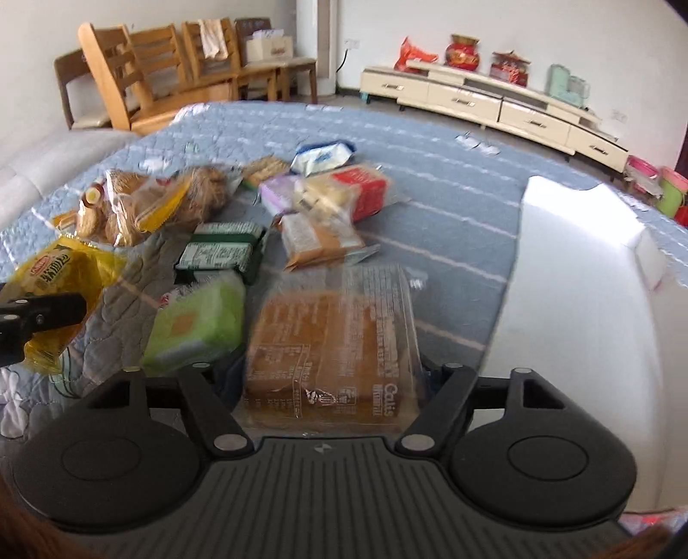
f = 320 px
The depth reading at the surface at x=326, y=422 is 0.103 meters.
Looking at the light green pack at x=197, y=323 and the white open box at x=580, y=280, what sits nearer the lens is the light green pack.
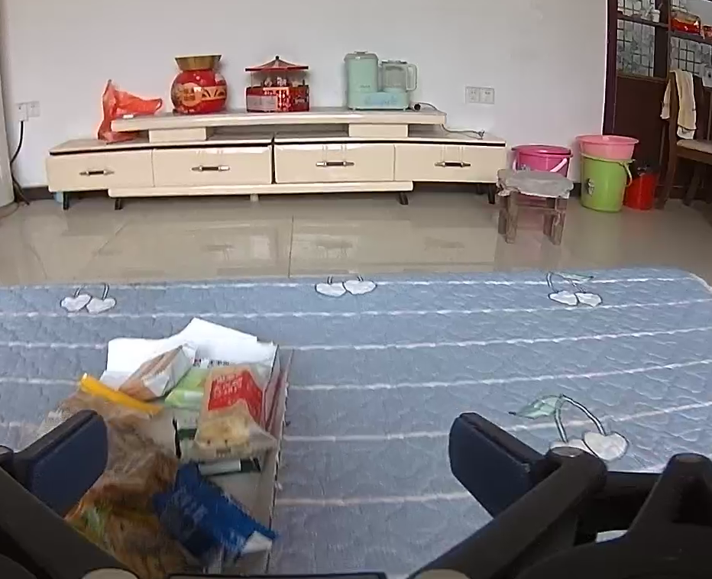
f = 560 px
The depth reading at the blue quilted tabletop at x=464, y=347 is 0.500 meters.
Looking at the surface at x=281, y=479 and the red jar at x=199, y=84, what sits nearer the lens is the surface at x=281, y=479.
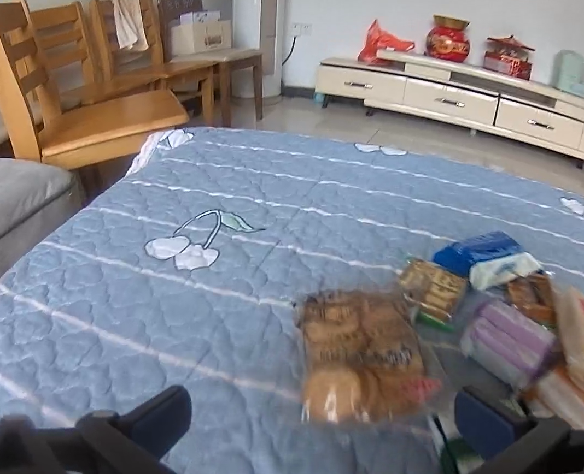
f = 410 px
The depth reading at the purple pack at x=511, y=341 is 0.198 meters.
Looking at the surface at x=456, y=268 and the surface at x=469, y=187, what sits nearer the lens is the surface at x=456, y=268.
